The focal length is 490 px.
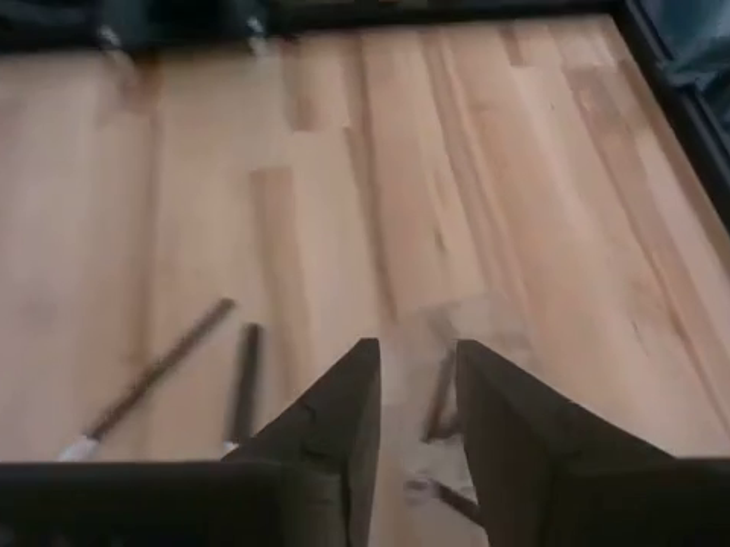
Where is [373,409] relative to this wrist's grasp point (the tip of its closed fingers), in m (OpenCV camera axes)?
(-0.011, 0.003, -0.029)

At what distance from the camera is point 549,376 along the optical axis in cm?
28.3

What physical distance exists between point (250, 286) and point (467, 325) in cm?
13.4

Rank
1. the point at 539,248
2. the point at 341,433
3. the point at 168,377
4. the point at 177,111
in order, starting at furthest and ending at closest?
the point at 177,111 > the point at 539,248 > the point at 168,377 > the point at 341,433

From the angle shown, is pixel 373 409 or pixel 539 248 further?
pixel 539 248

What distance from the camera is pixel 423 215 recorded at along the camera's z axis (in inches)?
12.88

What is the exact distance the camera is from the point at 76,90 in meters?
0.36

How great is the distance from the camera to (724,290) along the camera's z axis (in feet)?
1.01

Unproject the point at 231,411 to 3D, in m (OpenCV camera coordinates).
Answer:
(-0.072, 0.075, 0.269)

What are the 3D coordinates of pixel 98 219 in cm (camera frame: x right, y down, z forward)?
(-17.2, -3.5, 31.9)

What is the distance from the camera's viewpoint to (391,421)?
0.887 ft

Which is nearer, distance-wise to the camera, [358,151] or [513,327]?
[513,327]

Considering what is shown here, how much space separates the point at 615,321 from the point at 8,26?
1.549 ft

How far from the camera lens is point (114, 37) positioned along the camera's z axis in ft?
1.19

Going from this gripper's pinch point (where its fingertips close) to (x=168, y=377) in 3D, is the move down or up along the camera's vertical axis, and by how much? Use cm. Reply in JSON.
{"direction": "down", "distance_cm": 3.9}

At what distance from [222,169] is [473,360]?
11.28 inches

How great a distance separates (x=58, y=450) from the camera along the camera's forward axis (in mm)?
259

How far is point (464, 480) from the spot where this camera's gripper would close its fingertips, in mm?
179

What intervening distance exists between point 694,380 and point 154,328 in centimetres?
31.8

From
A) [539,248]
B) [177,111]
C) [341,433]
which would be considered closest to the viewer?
[341,433]

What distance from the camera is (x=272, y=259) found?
0.31 metres

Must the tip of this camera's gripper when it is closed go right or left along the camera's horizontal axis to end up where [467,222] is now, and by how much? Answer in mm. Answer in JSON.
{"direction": "right", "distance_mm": 55}

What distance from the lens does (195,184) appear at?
1.092 ft

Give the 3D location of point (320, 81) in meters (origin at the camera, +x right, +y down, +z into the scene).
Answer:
(-0.034, -0.147, 0.377)

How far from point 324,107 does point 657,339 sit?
274mm

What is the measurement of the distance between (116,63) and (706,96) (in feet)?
1.47

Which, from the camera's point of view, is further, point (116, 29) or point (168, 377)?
point (116, 29)
